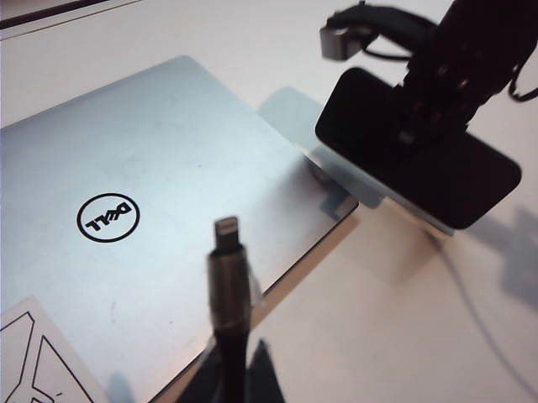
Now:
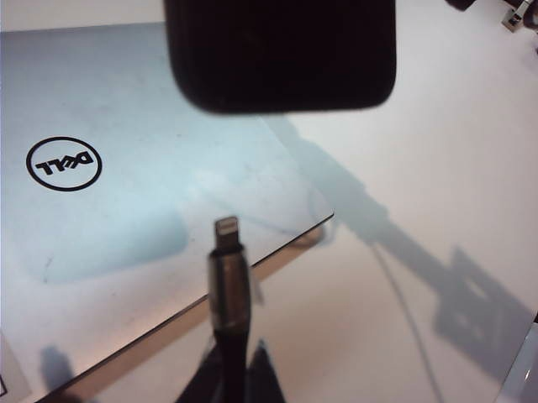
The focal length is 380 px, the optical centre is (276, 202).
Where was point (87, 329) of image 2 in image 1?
[154, 355]
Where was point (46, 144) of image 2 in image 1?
[90, 204]
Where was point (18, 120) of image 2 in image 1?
[63, 189]
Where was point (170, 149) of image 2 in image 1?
[193, 181]
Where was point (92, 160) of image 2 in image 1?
[130, 209]
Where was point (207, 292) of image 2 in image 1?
hidden
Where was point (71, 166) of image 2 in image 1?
[114, 218]
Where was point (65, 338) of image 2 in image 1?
[138, 366]
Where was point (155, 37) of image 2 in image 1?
[160, 78]
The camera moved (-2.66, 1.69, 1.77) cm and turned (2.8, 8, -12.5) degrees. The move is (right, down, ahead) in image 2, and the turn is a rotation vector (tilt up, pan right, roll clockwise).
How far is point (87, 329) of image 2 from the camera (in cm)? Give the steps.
Match in image 1: (154, 355)
Lens distortion: small
Corrected for the turn = (154, 355) rotated by (-2.8, -8, 12.5) degrees = (54, 349)
Parallax in x = 54 - 87 = -33 px
Pixels from centre = 54 - 276 = -222 px
Depth = (focal length · move right - pixels from centre · move ahead) / parallax = (380 · (-2.66) - (-222) · 1.77) / (-33) = (-1010.8 - (-392.94)) / (-33) = -617.86 / (-33) = 18.7 cm
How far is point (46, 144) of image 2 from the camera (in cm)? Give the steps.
Match in image 1: (90, 204)
Lens distortion: small
Corrected for the turn = (90, 204) rotated by (-2.8, -8, 12.5) degrees = (22, 174)
Parallax in y = 174 - 144 = 30 px
Pixels from centre = 174 - 202 = -28 px
Depth = (focal length · move down - pixels from centre · move ahead) / parallax = (380 · 1.69 - (-28) · 1.77) / 30 = (642.2 - (-49.56)) / 30 = 691.76 / 30 = 23.1 cm
